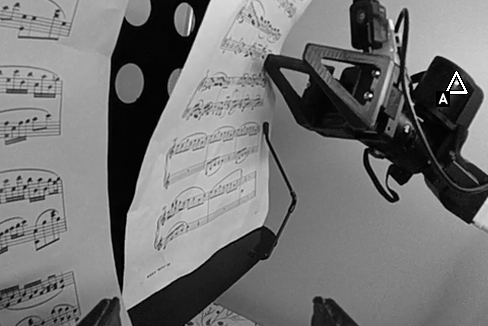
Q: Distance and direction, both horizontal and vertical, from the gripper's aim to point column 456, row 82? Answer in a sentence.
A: Pointing the fingers straight at point column 456, row 82 calls for a shift of 23.9 centimeters right and 1.7 centimeters up.
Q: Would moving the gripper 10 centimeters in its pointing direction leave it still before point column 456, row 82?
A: Yes
